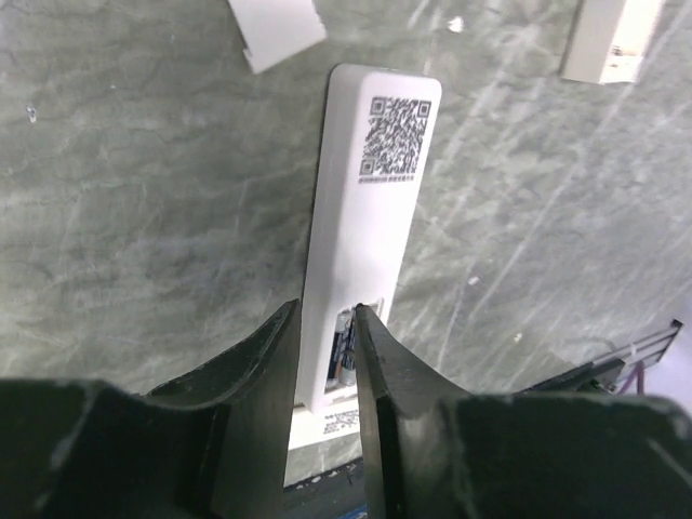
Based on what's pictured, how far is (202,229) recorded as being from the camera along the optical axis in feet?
0.475

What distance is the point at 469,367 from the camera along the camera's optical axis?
308 millimetres

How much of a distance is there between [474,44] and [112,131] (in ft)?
0.452

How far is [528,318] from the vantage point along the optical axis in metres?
0.323

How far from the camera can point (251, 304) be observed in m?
0.172

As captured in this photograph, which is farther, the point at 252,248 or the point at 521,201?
the point at 521,201

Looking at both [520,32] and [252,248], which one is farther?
[520,32]

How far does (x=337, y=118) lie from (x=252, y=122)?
0.028 m

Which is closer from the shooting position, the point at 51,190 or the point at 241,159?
the point at 51,190

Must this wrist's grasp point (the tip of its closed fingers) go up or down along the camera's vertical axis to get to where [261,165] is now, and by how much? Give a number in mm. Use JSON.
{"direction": "up", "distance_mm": 51}

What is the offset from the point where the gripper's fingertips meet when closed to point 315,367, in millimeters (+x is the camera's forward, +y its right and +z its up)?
(32, -7, -27)

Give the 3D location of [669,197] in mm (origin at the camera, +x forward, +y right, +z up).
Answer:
(363, 282, 56)

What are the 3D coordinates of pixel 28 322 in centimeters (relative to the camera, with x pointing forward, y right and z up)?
(12.8, -9.7, -1.9)

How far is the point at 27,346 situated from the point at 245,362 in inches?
3.51

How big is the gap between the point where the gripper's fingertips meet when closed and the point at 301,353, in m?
0.045

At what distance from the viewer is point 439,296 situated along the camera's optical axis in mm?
242

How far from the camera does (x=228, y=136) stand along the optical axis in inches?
5.28

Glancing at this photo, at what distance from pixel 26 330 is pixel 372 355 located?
0.359ft

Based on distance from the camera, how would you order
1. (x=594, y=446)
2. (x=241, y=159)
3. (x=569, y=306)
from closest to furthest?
(x=594, y=446)
(x=241, y=159)
(x=569, y=306)

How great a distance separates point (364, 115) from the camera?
13.5 centimetres

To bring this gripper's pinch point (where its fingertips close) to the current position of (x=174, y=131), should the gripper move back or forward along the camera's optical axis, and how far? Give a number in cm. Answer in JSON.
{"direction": "back", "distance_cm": 2.5}

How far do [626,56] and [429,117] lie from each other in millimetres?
116

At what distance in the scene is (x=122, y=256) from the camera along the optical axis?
0.134 metres

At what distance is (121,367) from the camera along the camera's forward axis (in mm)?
153

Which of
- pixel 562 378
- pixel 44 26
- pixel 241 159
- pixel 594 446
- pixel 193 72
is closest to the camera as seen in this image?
pixel 594 446

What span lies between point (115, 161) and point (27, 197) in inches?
0.94

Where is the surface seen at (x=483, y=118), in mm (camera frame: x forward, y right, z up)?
(192, 64, 66)
